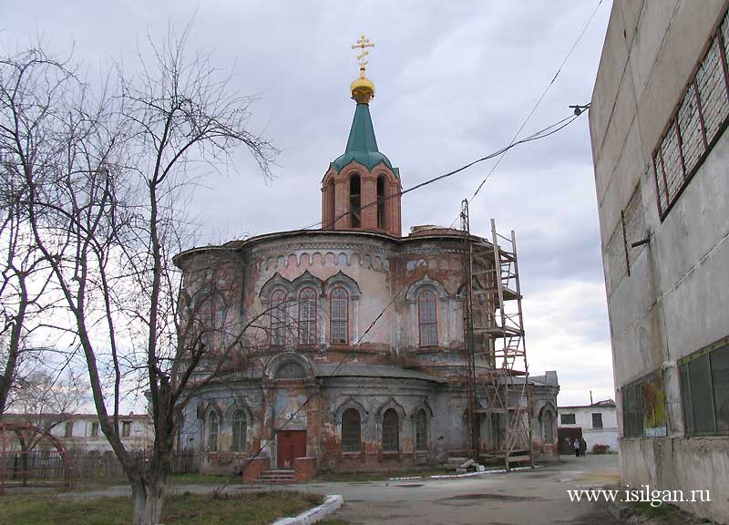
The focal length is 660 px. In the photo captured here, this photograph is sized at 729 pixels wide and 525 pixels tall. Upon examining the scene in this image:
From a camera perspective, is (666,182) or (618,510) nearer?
(666,182)

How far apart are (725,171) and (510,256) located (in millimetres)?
25264

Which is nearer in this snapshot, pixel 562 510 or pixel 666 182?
pixel 666 182

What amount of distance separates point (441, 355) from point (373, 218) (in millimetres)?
8354

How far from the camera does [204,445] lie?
2906 cm

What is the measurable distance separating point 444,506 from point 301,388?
40.9 feet

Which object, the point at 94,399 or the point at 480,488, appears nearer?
the point at 94,399

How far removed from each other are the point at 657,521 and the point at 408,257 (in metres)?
23.0

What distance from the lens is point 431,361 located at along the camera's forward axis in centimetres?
3056

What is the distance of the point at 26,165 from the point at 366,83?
98.1 feet

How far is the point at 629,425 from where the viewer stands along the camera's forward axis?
45.0ft

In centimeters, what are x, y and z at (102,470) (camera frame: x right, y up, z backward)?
(-1091, -867, -2742)

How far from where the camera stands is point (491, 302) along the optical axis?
110 ft

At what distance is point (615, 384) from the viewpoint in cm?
1545

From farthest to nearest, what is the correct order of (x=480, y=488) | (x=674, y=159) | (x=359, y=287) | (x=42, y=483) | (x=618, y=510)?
(x=359, y=287) → (x=42, y=483) → (x=480, y=488) → (x=618, y=510) → (x=674, y=159)

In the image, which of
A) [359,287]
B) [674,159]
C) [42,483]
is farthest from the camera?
[359,287]

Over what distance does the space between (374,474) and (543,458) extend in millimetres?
10532

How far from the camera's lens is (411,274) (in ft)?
104

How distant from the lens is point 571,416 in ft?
190

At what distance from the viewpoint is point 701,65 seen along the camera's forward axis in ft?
26.5

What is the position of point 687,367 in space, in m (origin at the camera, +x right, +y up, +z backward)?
(4.49, -1.46, -9.16)

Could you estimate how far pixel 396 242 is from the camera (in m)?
32.1

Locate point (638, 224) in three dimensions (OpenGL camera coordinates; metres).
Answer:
(4.89, 0.68, -11.77)
